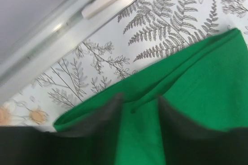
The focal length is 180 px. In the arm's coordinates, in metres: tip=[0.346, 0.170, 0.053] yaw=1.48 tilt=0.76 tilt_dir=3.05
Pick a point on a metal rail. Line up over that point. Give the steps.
Metal rail: pixel (67, 25)
Where the gripper would land: (138, 89)
Gap right in the image ≈ -0.080 m
Gap up in the image ≈ 0.068 m
Image right, in the arm's axes = (cos(yaw), sin(yaw)) = (cos(1.48), sin(1.48)) = (0.091, 0.996)
Image up, in the arm's axes = (-sin(yaw), cos(yaw)) = (-0.996, 0.091)
Move = gap right × image right + gap up × image up = -0.080 × (0.091, 0.996) + 0.068 × (-0.996, 0.091) = (-0.075, -0.073) m
Target = tip + move = (0.346, 0.170) + (-0.075, -0.073) = (0.271, 0.097) m
Distance to move = √((-0.075)² + (-0.073)²) = 0.105 m
Lined up already (within 0.02 m)? 0.105 ≥ 0.02, so no
